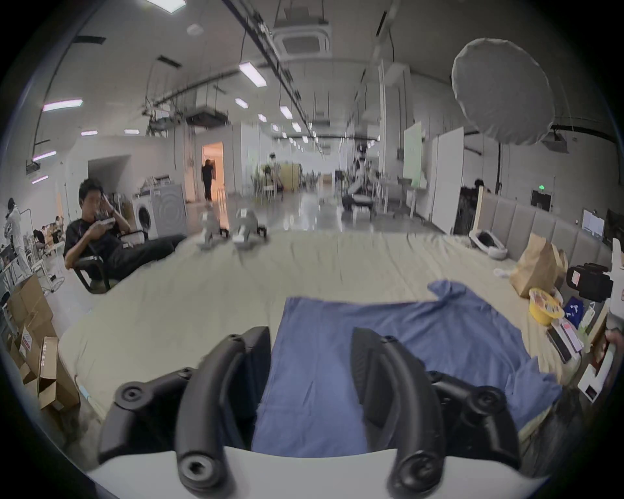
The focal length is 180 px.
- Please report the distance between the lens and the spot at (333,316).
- approximately 43.3 cm
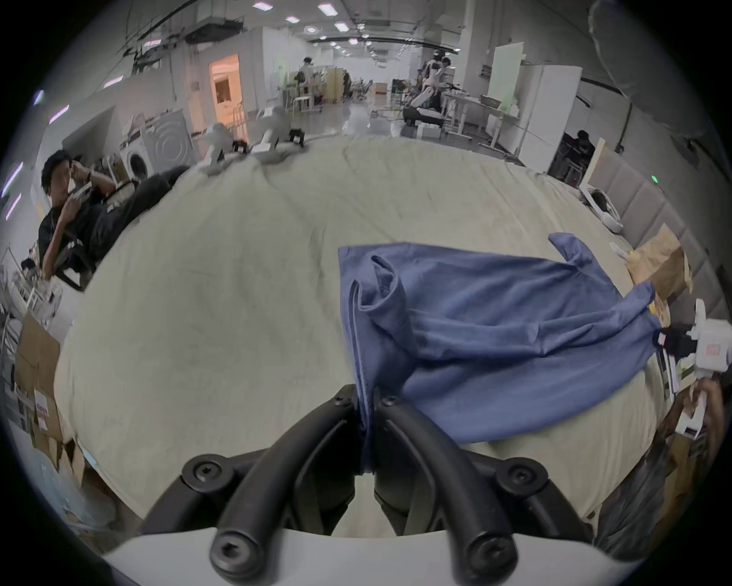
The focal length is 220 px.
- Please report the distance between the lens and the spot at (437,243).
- approximately 32.8 cm
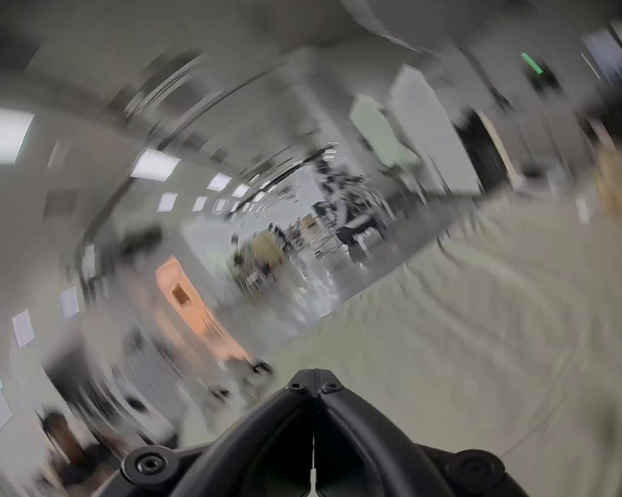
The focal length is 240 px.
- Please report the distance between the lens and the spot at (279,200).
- approximately 663.5 cm
